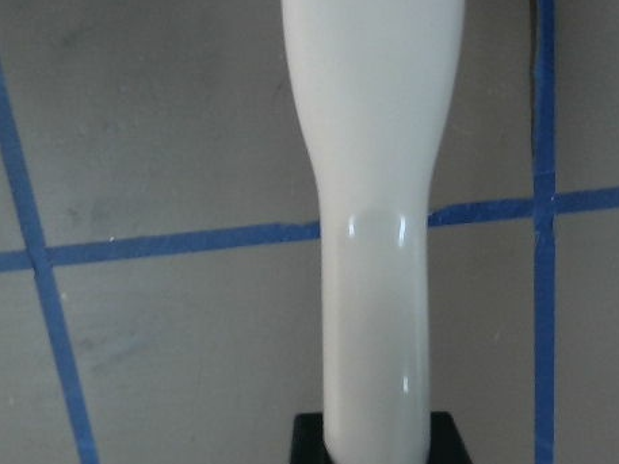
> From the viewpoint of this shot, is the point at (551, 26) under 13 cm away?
nope
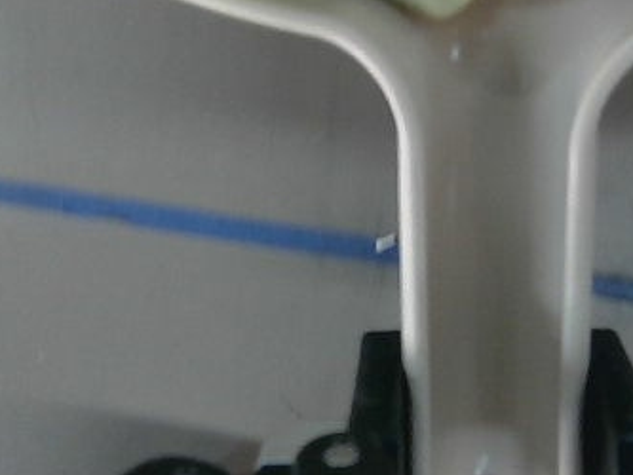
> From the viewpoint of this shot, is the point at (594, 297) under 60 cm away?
yep
